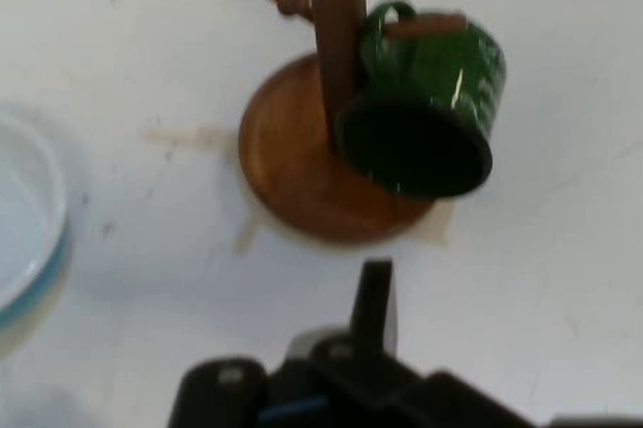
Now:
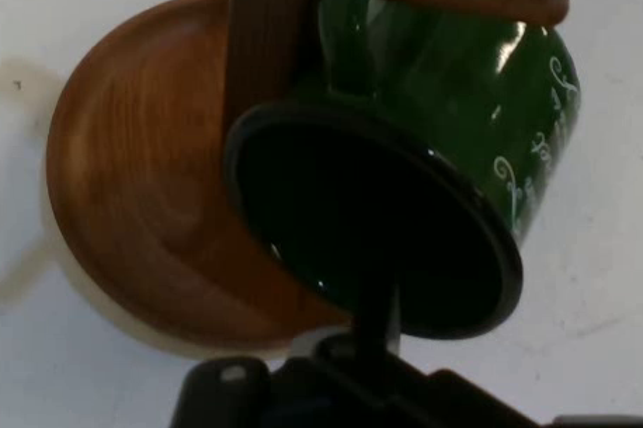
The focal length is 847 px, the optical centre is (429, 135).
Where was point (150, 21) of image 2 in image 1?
[269, 83]
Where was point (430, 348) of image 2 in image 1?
[475, 218]
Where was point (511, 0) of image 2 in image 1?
[442, 24]
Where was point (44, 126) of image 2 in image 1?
[231, 157]
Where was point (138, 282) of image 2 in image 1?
[308, 221]
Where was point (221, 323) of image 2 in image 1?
[357, 230]
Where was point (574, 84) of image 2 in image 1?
[498, 50]
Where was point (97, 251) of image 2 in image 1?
[282, 211]
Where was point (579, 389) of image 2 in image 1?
[565, 218]
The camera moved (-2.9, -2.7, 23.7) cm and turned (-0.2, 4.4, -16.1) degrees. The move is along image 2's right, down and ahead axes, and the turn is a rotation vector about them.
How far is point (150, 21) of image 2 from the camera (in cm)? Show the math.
Match in image 1: (269, 83)
Lens distortion: small
Without the rotation = (269, 83) rotated by (0.2, -4.4, 16.1) degrees = (223, 27)
Disparity in x = 223 - 150 = 73 px
Pixels from centre = 223 - 429 = -206 px
Depth = (focal length * move right - pixels from centre * move ahead) / disparity = (847 * (-2.9) - (-206) * 23.7) / 73 = (-2456.3 - (-4882.2)) / 73 = 2425.9 / 73 = 33.2 cm
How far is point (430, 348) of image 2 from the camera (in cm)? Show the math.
Match in image 1: (475, 218)
Lens distortion: small
Without the rotation = (475, 218) rotated by (0.2, -4.4, 16.1) degrees = (386, 215)
Disparity in y = 215 - 348 = -133 px
Pixels from centre = 215 - 135 = 80 px
Depth = (focal length * move down - pixels from centre * move ahead) / disparity = (847 * (-2.7) - 80 * 23.7) / (-133) = (-2286.9 - 1896) / (-133) = -4182.9 / (-133) = 31.5 cm
